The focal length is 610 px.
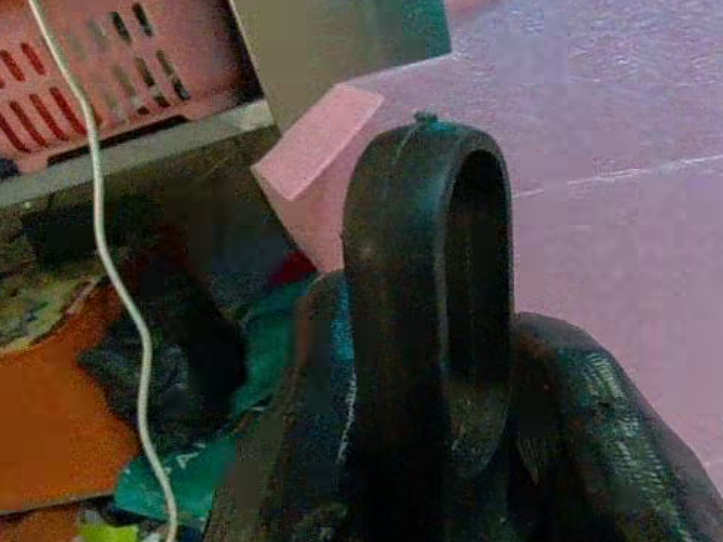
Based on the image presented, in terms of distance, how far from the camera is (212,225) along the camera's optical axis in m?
0.929

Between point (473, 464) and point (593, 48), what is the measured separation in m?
0.206

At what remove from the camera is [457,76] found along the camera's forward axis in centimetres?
23.5

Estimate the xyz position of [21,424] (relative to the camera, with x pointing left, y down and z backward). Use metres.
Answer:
(0.357, 0.162, -0.643)

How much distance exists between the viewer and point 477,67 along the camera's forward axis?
0.233m

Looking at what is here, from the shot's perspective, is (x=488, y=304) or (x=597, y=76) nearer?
(x=488, y=304)

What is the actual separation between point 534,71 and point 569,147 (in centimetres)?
3.4

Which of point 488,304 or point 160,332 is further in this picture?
point 160,332

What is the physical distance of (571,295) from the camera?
0.265m

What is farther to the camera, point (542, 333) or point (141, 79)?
point (141, 79)

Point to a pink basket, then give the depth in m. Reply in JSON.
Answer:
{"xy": [91, 45], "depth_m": 0.476}

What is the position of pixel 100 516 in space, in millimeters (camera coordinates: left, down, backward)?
(338, 319, -779)

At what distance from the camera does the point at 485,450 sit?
6.7 centimetres

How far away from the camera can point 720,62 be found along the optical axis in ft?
0.721

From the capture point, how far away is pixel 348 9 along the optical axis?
0.234 m

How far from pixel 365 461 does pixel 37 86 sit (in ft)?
1.765

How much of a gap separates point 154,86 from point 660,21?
0.395 metres

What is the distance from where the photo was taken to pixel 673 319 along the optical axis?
0.861 ft
